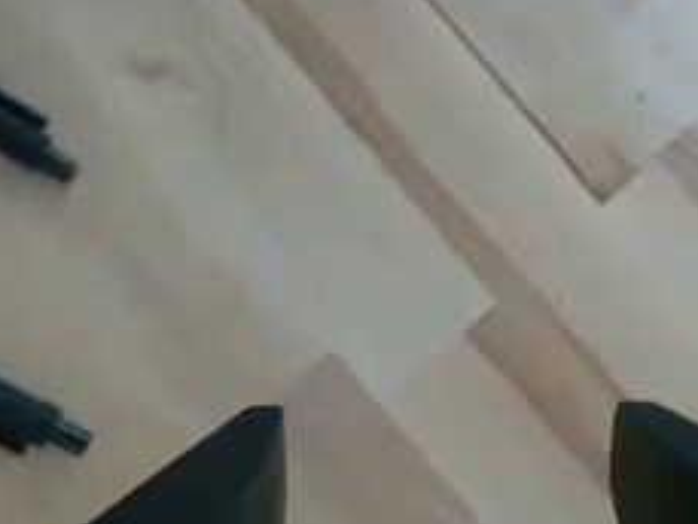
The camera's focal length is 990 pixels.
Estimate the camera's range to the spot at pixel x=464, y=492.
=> Roughly 0.258 m
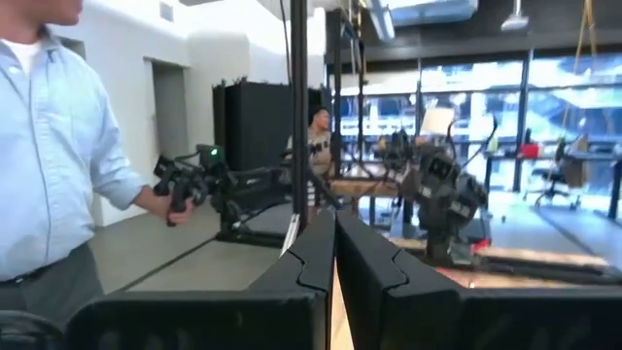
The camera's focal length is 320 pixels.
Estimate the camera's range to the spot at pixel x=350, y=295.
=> Roughly 0.086 m
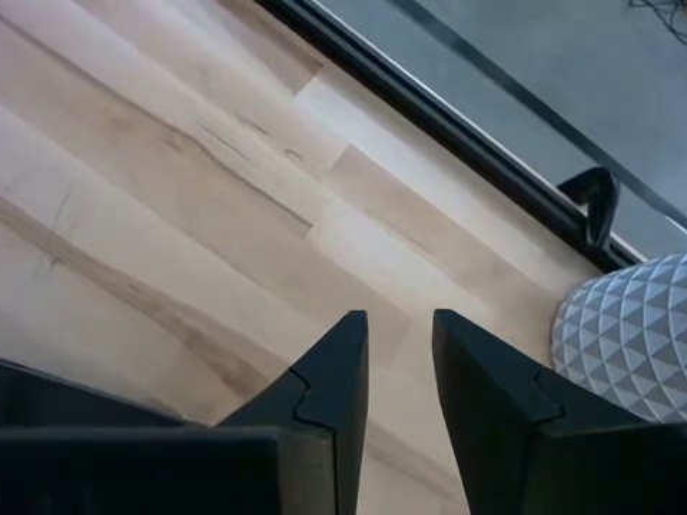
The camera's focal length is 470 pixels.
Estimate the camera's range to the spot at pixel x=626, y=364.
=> Roughly 0.290 m
